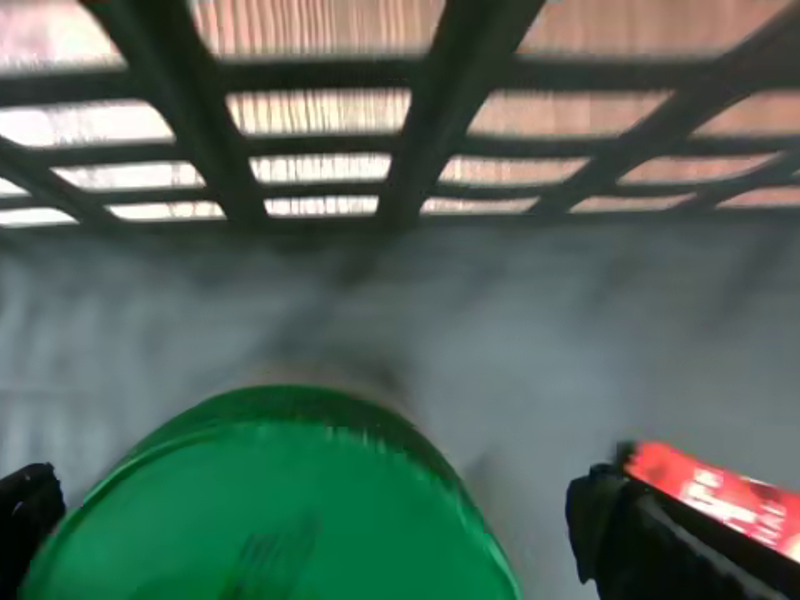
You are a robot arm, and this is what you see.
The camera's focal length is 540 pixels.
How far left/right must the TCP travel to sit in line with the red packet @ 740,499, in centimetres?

10.8 cm to the right

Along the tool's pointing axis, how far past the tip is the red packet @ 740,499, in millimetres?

about 31 mm

